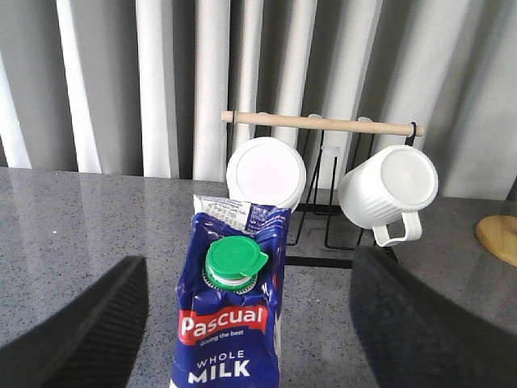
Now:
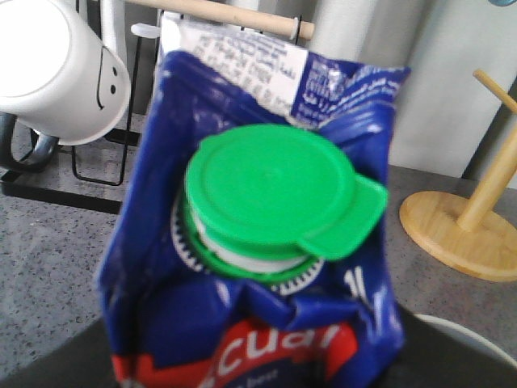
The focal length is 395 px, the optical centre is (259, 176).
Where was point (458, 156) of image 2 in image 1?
[502, 185]
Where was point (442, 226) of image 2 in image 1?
[511, 242]
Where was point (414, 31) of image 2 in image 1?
[462, 103]
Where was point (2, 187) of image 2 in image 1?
hidden
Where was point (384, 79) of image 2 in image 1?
moved
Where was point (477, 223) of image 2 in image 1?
out of view
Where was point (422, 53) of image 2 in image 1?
[469, 117]
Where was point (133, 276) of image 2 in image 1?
on the gripper
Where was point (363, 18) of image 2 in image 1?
[432, 103]
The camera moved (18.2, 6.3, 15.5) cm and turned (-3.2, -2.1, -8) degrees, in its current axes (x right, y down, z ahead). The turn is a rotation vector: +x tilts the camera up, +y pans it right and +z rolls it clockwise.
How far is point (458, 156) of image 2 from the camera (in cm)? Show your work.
Match in image 1: (502, 185)
Lens distortion: small
With the camera's turn undone = (502, 185) rotated by (3.2, 2.1, 8) degrees = (520, 198)
Disparity in x = 520 - 458 = 62 px
Pixels from centre = 520 - 259 = 261 px
Depth = (focal length · move right - pixels from centre · move ahead) / disparity = (395 · 18.2 - 261 · 15.5) / 62 = (7189 - 4045.5) / 62 = 3143.5 / 62 = 50.7 cm
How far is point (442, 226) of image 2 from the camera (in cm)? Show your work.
Match in image 1: (511, 242)
Lens distortion: small
With the camera's turn undone = (511, 242) rotated by (3.2, 2.1, 8) degrees = (519, 257)
Disparity in x = 519 - 442 = 77 px
Pixels from centre = 519 - 259 = 260 px
Depth = (focal length · move right - pixels from centre · move ahead) / disparity = (395 · 18.2 - 260 · 15.5) / 77 = (7189 - 4030) / 77 = 3159 / 77 = 41.0 cm
